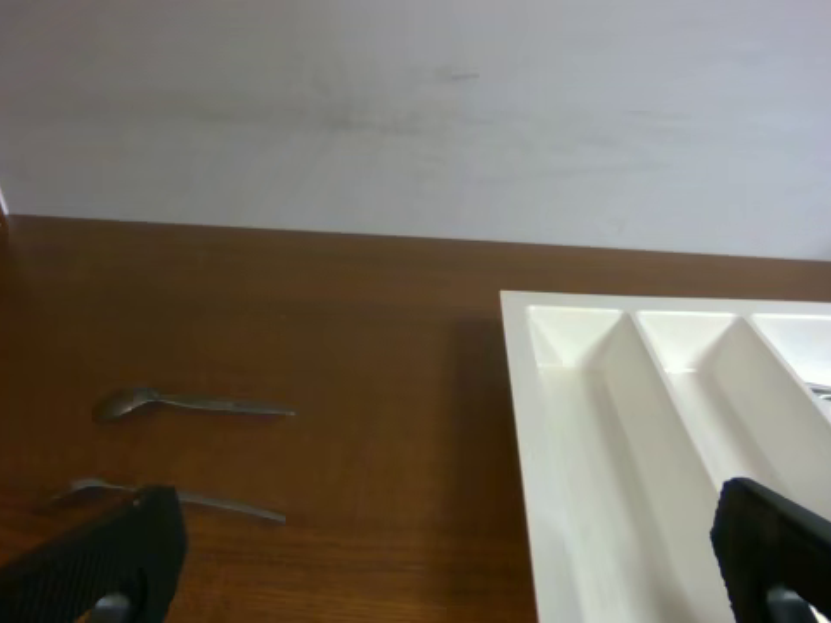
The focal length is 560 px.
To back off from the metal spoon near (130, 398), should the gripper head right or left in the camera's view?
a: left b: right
b

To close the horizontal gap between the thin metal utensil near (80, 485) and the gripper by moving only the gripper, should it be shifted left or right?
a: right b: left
b

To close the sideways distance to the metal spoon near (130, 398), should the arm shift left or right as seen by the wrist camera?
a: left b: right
a

